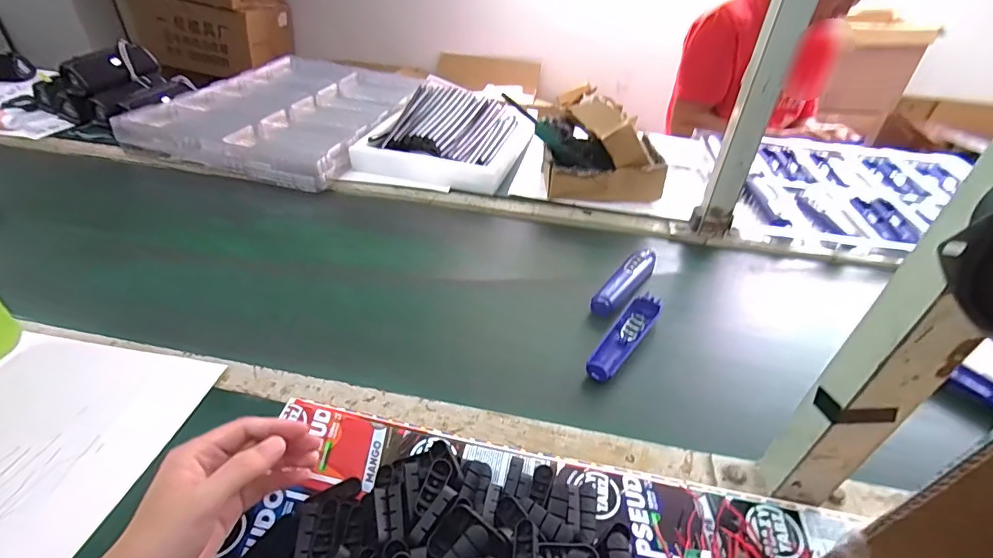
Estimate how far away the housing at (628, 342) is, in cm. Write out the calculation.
Opposite edges: (655, 296), (593, 380)
True span ~ 12.8 cm
Span in pixels = sqrt((655 - 593)**2 + (380 - 296)**2) = 104 px
Focal length ~ 460 px
Distance from the camera = focal length * true span / span in pixels = 460 * 12.8 / 104 = 56.6 cm
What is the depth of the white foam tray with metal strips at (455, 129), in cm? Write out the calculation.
Opposite edges: (349, 157), (533, 127)
True span ~ 39.3 cm
Span in pixels = sqrt((533 - 349)**2 + (157 - 127)**2) = 186 px
Distance from the camera = focal length * true span / span in pixels = 460 * 39.3 / 186 = 97.2 cm
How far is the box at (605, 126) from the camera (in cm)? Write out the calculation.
Opposite edges: (542, 164), (667, 165)
True span ~ 23.3 cm
Span in pixels = sqrt((667 - 542)**2 + (165 - 164)**2) = 125 px
Distance from the camera = focal length * true span / span in pixels = 460 * 23.3 / 125 = 85.7 cm
